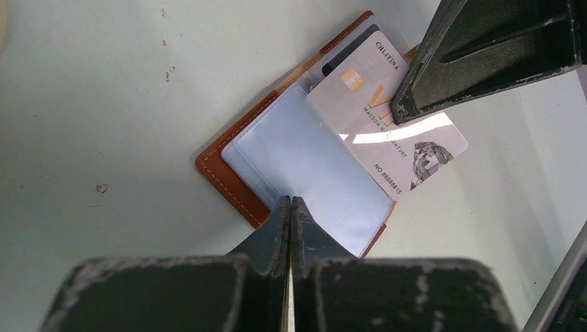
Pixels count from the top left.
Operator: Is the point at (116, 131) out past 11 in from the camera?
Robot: no
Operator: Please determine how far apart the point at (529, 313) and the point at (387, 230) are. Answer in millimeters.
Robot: It's about 186 mm.
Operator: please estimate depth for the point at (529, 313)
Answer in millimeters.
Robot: About 262 mm.
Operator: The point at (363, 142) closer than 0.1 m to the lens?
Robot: no
